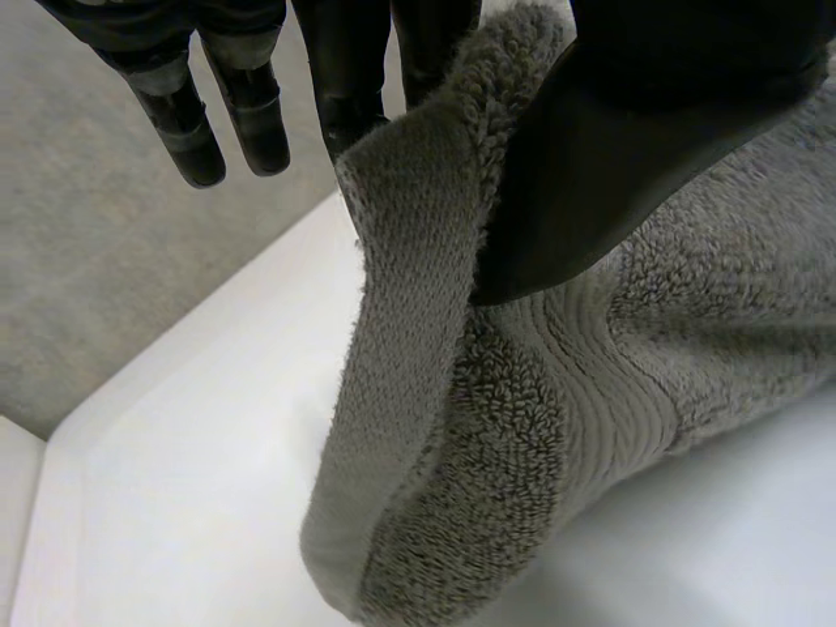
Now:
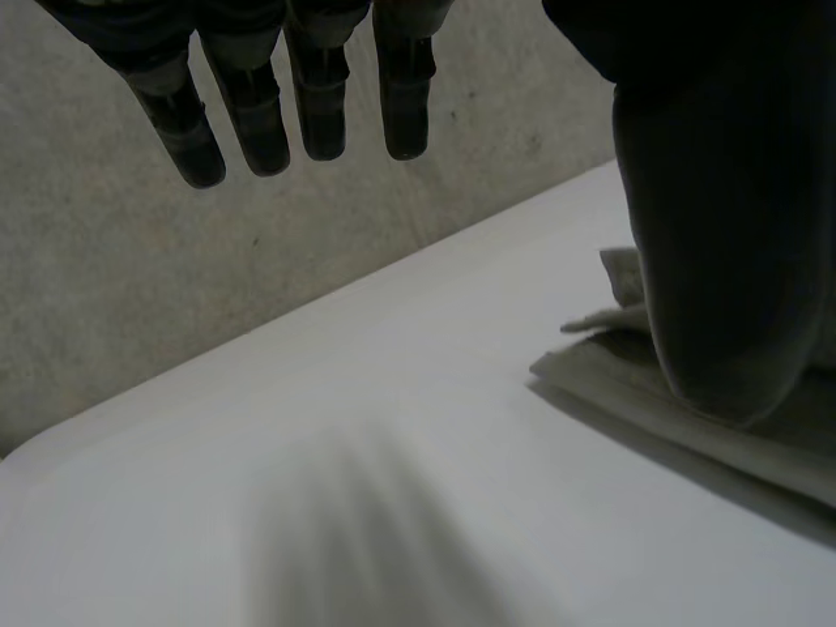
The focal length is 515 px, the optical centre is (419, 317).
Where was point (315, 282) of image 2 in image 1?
[279, 215]
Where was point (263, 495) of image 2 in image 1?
[296, 406]
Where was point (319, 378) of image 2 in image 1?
[311, 302]
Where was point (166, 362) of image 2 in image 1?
[163, 322]
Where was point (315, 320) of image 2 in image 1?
[290, 251]
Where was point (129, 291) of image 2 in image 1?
[108, 265]
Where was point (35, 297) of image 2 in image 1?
[22, 291]
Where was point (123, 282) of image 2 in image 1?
[99, 258]
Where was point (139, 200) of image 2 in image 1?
[88, 175]
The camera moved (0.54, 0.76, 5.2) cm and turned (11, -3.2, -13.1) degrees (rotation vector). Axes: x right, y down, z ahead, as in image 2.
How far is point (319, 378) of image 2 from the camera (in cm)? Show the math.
In image 1: (311, 302)
Lens distortion: small
Without the rotation = (311, 302) rotated by (-11, 3.2, 13.1) degrees = (335, 379)
Disparity in x = 335 − 319 = 16 px
Pixels from centre = 335 − 419 = -84 px
Depth = (focal length × move right − pixels from centre × move ahead) / disparity = (515 × 0.54 − (-84) × 5.2) / 16 = (278.1 − (-436.8)) / 16 = 714.9 / 16 = 44.7 cm
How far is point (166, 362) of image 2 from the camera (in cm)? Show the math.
In image 1: (163, 322)
Lens distortion: small
Without the rotation = (163, 322) rotated by (-11, 3.2, 13.1) degrees = (190, 365)
Disparity in x = 190 − 166 = 24 px
Pixels from centre = 190 − 419 = -229 px
Depth = (focal length × move right − pixels from centre × move ahead) / disparity = (515 × 0.54 − (-229) × 5.2) / 24 = (278.1 − (-1190.8)) / 24 = 1468.9 / 24 = 61.2 cm
